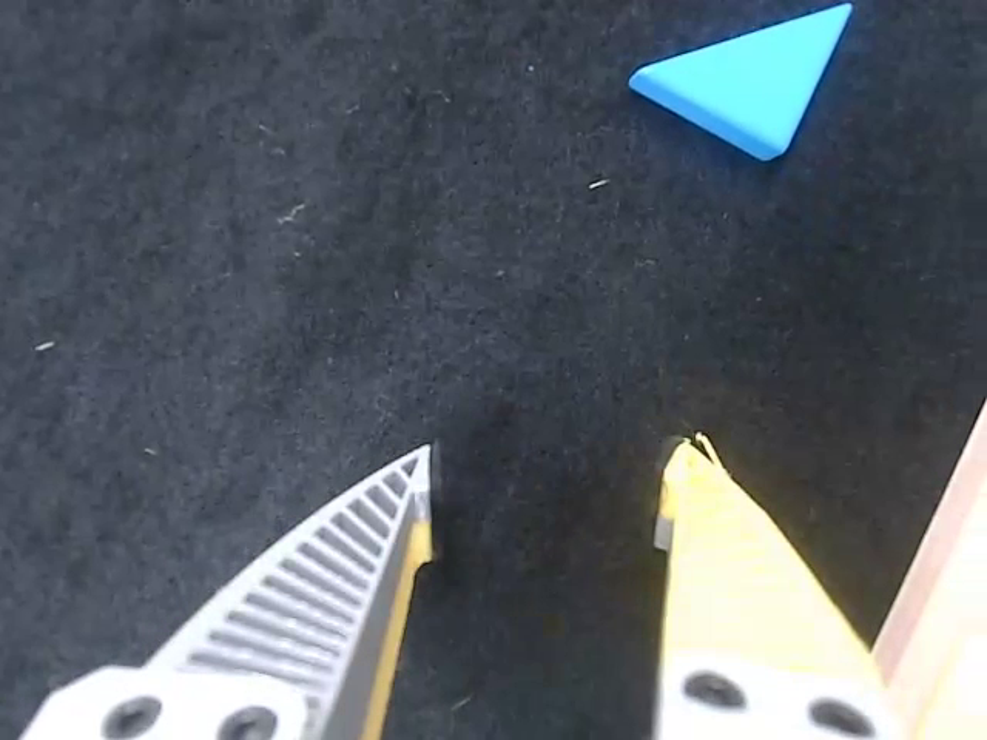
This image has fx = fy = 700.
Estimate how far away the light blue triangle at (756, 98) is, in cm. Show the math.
Physical span: about 2.4 cm
Edge pixels: (737, 37), (776, 158)
Apparent span = sqrt((776 - 737)^2 + (158 - 37)^2) = 127 px
Depth = focal length * physical span / apparent span = 700 * 2.4 / 127 = 13.2 cm
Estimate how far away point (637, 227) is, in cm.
14.1
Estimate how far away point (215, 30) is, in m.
0.133
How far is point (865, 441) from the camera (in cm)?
14.7
